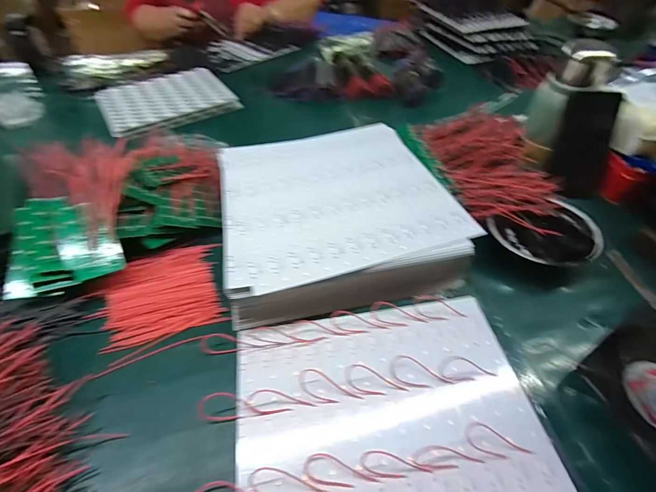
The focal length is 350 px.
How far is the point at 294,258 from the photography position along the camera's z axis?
39.4cm

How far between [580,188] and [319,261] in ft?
1.45

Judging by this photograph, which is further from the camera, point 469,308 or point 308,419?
point 469,308

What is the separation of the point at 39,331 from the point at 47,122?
67.6 cm

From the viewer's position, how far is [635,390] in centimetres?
30.5

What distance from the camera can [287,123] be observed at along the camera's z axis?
728 millimetres

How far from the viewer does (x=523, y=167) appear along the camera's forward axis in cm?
50.2

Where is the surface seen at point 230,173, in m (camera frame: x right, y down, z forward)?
(-0.137, -0.101, 0.498)

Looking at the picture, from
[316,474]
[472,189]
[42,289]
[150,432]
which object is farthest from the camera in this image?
[472,189]

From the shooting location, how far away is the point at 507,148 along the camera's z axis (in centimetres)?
49.5

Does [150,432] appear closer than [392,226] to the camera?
Yes

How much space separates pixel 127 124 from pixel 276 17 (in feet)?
1.95

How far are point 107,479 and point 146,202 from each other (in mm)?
311

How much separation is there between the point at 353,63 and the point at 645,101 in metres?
0.55

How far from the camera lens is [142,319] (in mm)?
401

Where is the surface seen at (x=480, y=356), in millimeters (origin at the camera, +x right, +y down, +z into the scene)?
(159, 116, 370)

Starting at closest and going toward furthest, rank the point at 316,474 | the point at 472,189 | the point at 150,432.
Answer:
the point at 316,474 → the point at 150,432 → the point at 472,189

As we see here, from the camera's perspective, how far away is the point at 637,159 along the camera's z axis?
508 millimetres

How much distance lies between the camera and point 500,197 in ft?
1.50

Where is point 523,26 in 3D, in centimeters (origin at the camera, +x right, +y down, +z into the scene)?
(50.7, -56.8, 91.9)

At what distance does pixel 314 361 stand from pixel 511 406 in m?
0.19

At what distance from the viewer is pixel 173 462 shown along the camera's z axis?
1.024 feet

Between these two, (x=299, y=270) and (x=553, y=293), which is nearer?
(x=299, y=270)
